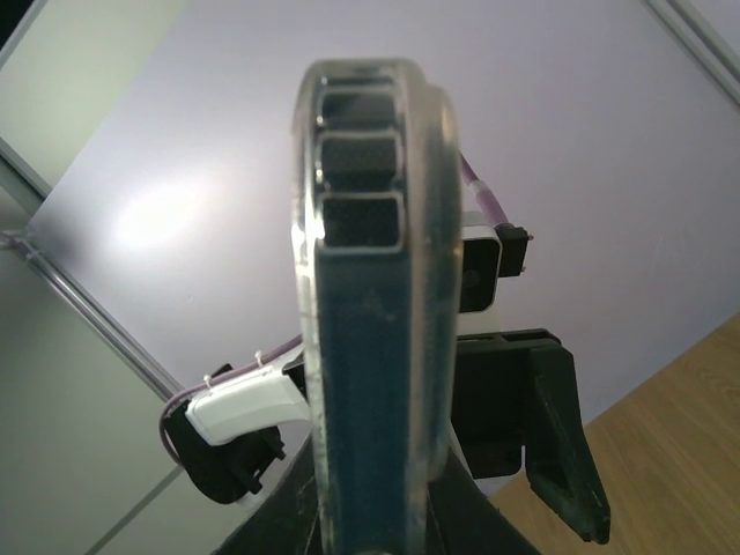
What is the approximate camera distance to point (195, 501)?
3.094 feet

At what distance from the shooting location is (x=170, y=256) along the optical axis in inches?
32.38

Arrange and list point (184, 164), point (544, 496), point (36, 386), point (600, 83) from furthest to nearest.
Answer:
point (36, 386) → point (184, 164) → point (600, 83) → point (544, 496)

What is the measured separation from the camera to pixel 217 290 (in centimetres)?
82.5

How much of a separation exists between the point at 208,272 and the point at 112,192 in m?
0.225

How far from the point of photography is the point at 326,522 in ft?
0.204

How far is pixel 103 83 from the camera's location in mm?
787

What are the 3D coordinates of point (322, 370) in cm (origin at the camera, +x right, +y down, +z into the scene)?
(-0.6, 1.1, 5.6)

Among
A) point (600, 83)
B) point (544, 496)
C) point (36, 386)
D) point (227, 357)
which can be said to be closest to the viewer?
point (544, 496)

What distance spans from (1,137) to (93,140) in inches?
7.76

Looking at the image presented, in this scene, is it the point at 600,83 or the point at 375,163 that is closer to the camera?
the point at 375,163

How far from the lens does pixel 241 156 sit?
766 millimetres

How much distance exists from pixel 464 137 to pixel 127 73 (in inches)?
23.18

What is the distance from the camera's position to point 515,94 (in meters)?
0.689

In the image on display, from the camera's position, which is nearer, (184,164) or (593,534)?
(593,534)

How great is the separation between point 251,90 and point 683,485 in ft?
2.651

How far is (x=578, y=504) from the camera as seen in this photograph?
0.527 feet

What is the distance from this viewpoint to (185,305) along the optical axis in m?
0.841

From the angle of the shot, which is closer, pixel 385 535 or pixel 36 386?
pixel 385 535

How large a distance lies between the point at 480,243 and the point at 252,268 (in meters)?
0.665

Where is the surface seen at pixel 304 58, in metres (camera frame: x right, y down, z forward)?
(-0.107, -0.353, 0.720)

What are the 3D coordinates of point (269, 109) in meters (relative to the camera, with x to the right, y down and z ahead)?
(-0.168, -0.280, 0.743)

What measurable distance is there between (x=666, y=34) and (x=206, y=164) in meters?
0.738
